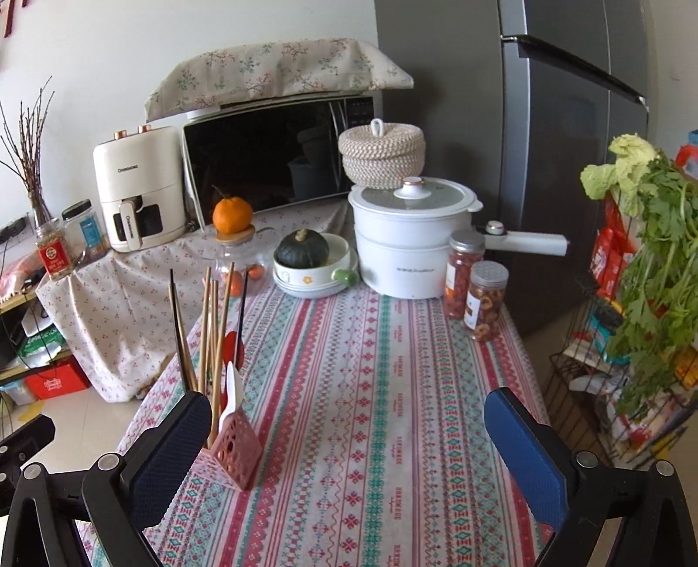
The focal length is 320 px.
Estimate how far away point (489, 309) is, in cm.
46.0
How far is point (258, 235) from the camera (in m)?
0.651
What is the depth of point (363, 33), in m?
0.847
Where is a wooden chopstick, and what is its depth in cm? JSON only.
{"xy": [219, 353], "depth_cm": 30.5}
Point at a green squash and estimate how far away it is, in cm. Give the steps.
Pixel: (304, 249)
Endpoints: (276, 248), (329, 248)
Apparent span = 329 - 276 = 53 px
True span ≈ 10.3 cm
Distance from the camera = focal length × true span / apparent span = 320 × 10.3 / 53 = 62.2 cm
